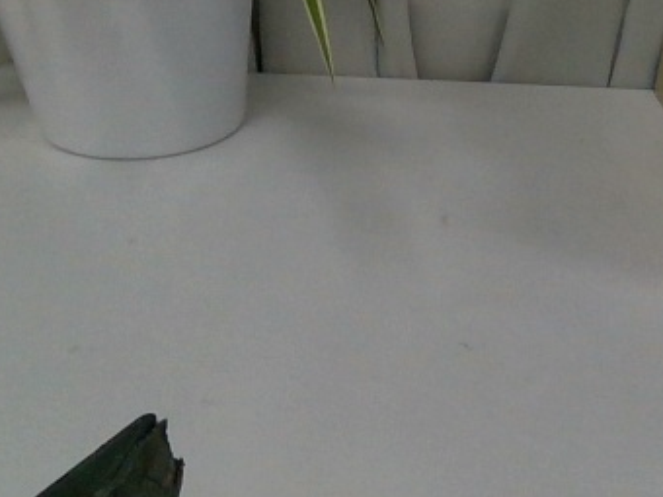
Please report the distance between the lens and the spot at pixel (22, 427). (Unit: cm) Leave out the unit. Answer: 32.1
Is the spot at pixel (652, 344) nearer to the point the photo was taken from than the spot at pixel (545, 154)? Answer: yes
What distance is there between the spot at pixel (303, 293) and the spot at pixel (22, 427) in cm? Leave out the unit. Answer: 14.2
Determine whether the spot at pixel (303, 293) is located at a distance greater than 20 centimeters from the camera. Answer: yes
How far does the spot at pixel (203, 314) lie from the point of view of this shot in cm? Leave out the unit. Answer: 38.5
